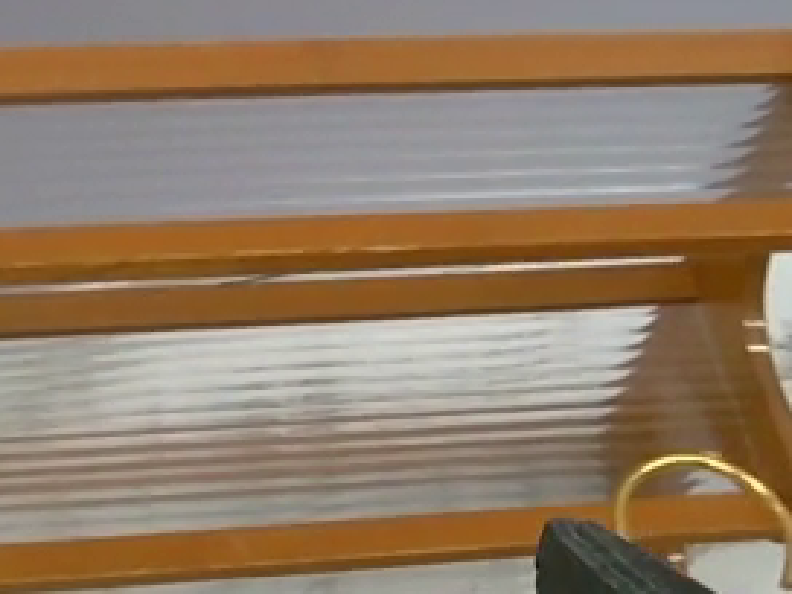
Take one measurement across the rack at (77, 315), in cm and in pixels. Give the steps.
True span ≈ 20.0 cm
Edge pixels: (167, 46), (180, 581)
Span in pixels = √((180 − 167)² + (581 − 46)²) = 535 px
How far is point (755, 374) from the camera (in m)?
0.491
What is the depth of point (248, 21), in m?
0.596
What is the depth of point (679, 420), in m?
0.552
